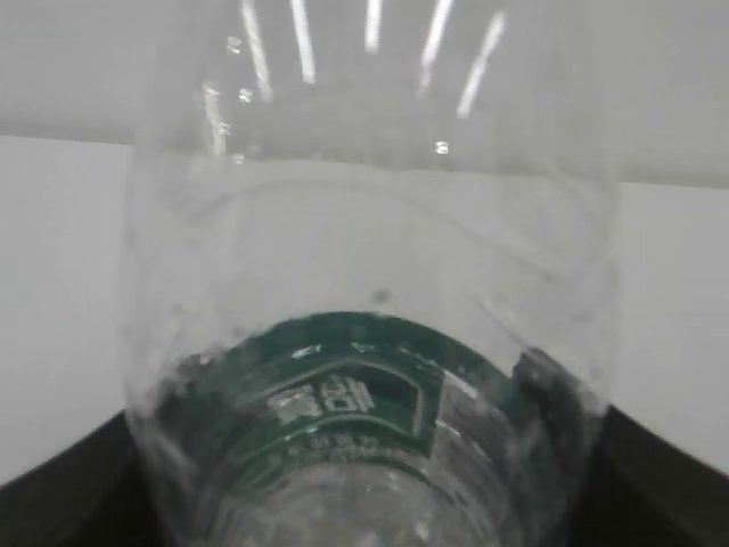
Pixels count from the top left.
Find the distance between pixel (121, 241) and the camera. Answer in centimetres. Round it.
27 centimetres
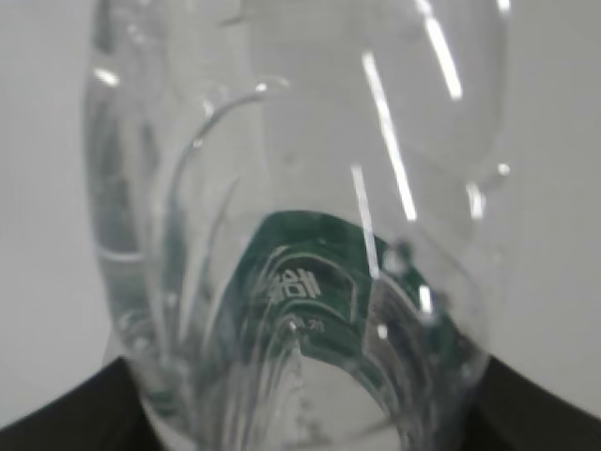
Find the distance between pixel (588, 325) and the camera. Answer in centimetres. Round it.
35 centimetres
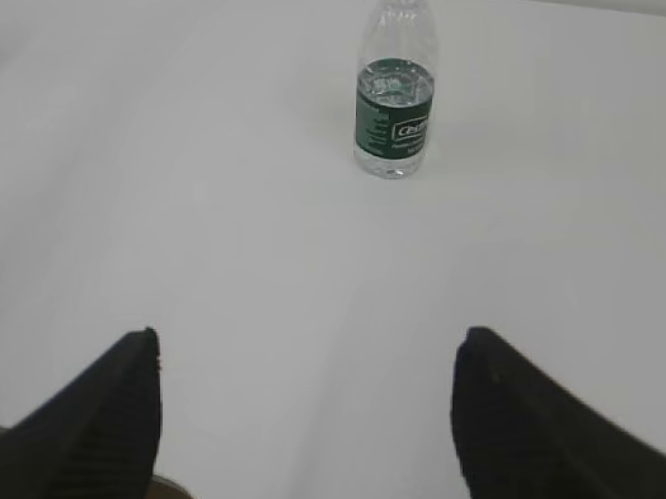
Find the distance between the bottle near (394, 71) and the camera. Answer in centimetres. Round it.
44 centimetres
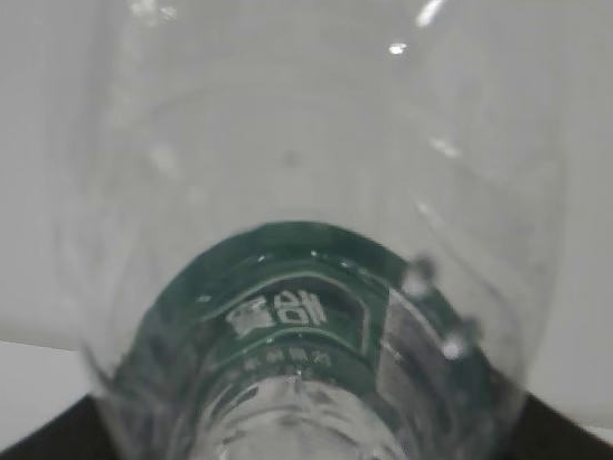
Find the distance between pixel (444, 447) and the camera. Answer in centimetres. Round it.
10 centimetres
